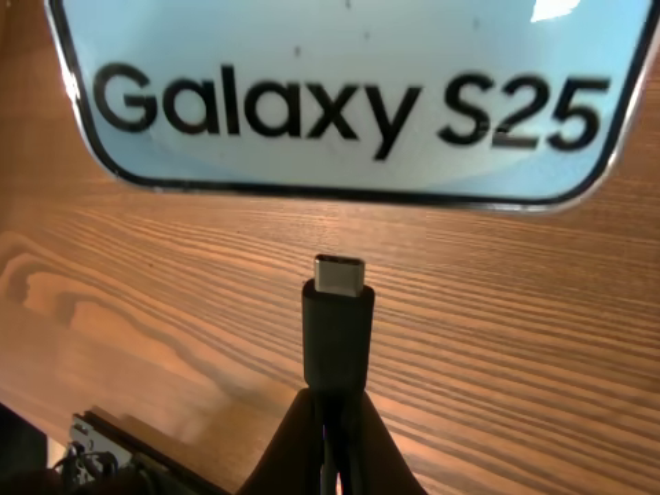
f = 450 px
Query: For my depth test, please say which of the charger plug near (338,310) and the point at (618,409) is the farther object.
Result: point at (618,409)
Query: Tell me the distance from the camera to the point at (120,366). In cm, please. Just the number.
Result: 49.5
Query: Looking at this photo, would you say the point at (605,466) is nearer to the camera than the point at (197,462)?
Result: yes
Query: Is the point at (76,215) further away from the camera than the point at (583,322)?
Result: yes
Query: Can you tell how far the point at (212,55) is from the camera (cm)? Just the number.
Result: 5.3
